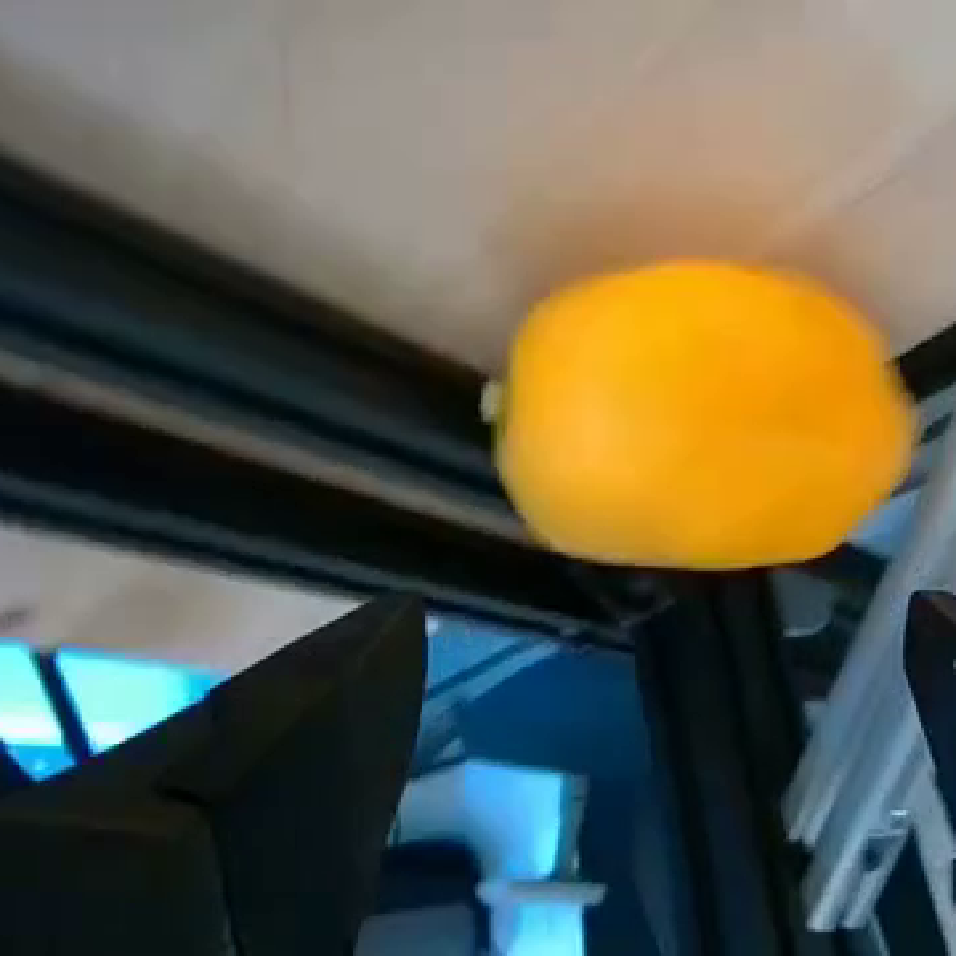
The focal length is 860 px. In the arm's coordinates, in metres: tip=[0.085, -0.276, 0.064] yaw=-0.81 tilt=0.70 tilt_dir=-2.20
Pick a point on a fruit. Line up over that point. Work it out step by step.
Fruit: at (702, 412)
Where the gripper would land: (584, 194)
Gap right in the picture ≈ 0.014 m
Gap up in the picture ≈ -0.013 m
Picture right, in the arm's axes = (cos(yaw), sin(yaw)) = (cos(-0.81), sin(-0.81)) = (0.689, -0.724)
Picture up, in the arm's axes = (-sin(yaw), cos(yaw)) = (0.724, 0.689)
Move = gap right × picture right + gap up × picture up = 0.014 × (0.689, -0.724) + (-0.013) × (0.724, 0.689) = (0.000, -0.019) m
Target = tip + move = (0.085, -0.276) + (0.000, -0.019) = (0.085, -0.295) m
Length of the move = √(0.000² + (-0.019)²) = 0.019 m
Already lined up (within 0.02 m)? 0.019 < 0.02, so yes
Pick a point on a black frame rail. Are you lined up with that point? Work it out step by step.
Black frame rail: at (142, 346)
Where the gripper would land: (584, 194)
Gap right in the picture ≈ -0.078 m
Gap up in the picture ≈ -0.008 m
Picture right, in the arm's axes = (cos(yaw), sin(yaw)) = (cos(-0.81), sin(-0.81)) = (0.689, -0.724)
Picture up, in the arm's axes = (-sin(yaw), cos(yaw)) = (0.724, 0.689)
Move = gap right × picture right + gap up × picture up = -0.078 × (0.689, -0.724) + (-0.008) × (0.724, 0.689) = (-0.060, 0.051) m
Target = tip + move = (0.085, -0.276) + (-0.060, 0.051) = (0.025, -0.225) m
Length of the move = √((-0.060)² + 0.051²) = 0.079 m
Lined up (within 0.02 m)? 0.079 ≥ 0.02, so no
